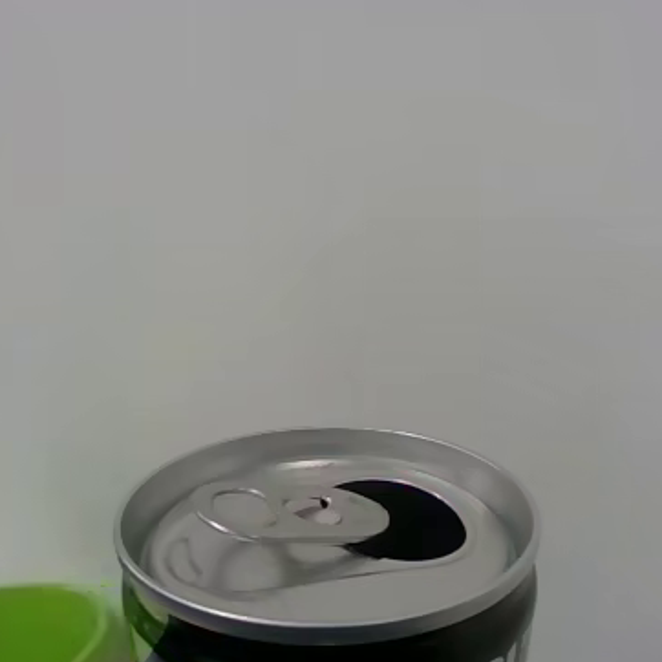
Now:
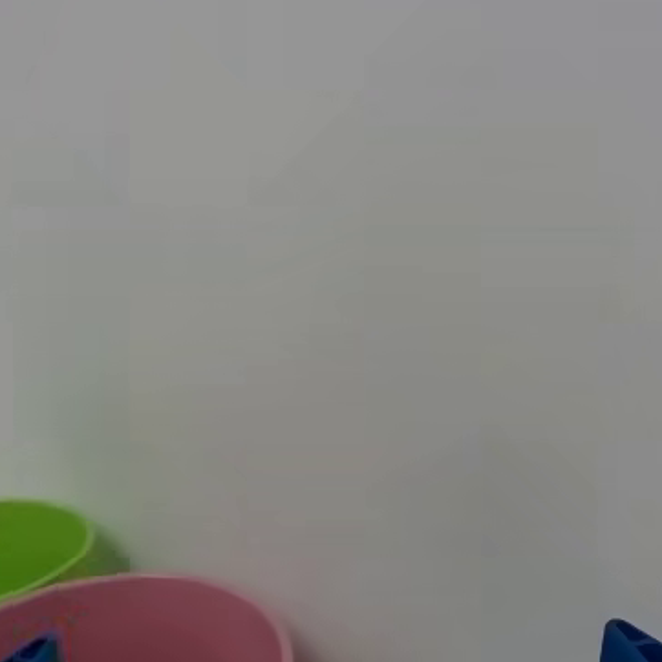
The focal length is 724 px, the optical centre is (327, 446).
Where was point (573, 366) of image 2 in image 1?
[581, 439]
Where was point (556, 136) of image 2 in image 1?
[543, 201]
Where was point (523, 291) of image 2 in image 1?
[522, 363]
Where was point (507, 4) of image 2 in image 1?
[480, 70]
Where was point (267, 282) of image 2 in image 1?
[259, 363]
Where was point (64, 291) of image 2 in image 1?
[62, 378]
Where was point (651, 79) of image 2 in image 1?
[639, 137]
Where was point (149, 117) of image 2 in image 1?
[129, 205]
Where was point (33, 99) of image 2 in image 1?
[19, 192]
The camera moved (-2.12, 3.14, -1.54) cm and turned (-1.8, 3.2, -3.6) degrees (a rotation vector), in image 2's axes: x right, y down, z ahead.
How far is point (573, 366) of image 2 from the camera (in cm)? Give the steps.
Match in image 1: (581, 439)
Lens distortion: small
Without the rotation = (581, 439) rotated by (1.8, -3.2, 3.6) degrees = (537, 431)
Parallax in y = 431 - 366 = 65 px
Pixels from centre = 431 - 446 = -15 px
Depth = (focal length * move down - pixels from centre * move ahead) / parallax = (724 * 3.14 - (-15) * (-1.54)) / 65 = (2273.36 - 23.1) / 65 = 2250.26 / 65 = 34.6 cm
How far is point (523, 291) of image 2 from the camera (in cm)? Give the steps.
Match in image 1: (522, 363)
Lens distortion: small
Without the rotation = (522, 363) rotated by (1.8, -3.2, 3.6) degrees = (485, 352)
Parallax in y = 352 - 291 = 61 px
Pixels from centre = 352 - 446 = -94 px
Depth = (focal length * move down - pixels from centre * move ahead) / parallax = (724 * 3.14 - (-94) * (-1.54)) / 61 = (2273.36 - 144.76) / 61 = 2128.6 / 61 = 34.9 cm
